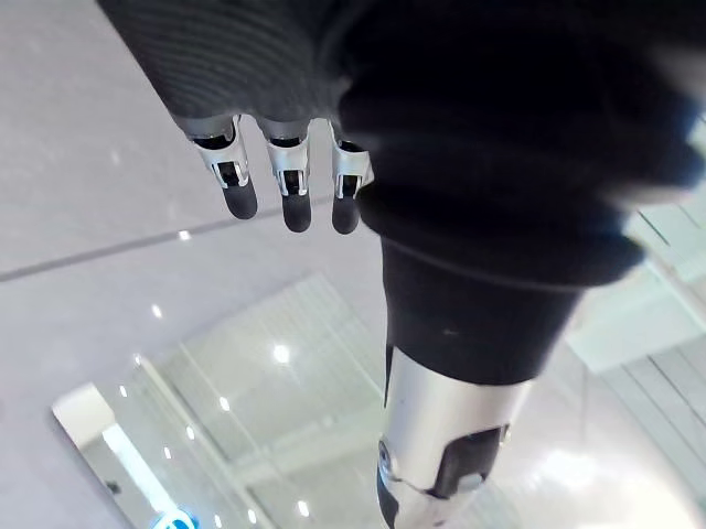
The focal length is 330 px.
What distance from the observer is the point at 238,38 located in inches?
2.49

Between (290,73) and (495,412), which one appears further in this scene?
(495,412)

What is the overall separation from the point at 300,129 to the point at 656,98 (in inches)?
4.46

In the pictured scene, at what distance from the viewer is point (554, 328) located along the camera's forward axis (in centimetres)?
7.4

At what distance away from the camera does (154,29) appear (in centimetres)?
6.4

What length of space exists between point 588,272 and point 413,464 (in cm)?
9.8

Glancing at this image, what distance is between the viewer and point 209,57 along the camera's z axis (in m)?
0.068

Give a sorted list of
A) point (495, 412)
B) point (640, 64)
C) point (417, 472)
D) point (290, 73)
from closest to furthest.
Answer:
point (640, 64)
point (290, 73)
point (495, 412)
point (417, 472)

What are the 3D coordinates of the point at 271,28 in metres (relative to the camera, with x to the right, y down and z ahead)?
(-0.017, -0.045, 0.061)

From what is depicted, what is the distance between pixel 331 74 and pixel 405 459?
4.89 inches

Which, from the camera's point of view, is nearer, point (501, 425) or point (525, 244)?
point (525, 244)

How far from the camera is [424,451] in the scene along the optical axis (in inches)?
4.57

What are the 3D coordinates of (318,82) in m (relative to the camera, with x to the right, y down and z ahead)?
(-0.010, -0.041, 0.072)

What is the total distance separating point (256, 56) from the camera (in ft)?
0.218

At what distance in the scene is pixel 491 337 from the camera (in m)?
0.077

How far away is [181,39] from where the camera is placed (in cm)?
6.5

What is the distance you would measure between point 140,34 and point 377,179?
2.19 inches

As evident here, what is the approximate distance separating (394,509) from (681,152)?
0.144 meters

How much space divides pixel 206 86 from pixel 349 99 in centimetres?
3.4

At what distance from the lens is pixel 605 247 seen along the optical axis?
0.190 feet

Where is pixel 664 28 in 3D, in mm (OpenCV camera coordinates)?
(40, -33, 43)

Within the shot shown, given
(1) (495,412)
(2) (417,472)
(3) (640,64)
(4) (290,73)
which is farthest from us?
(2) (417,472)

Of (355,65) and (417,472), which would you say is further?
(417,472)
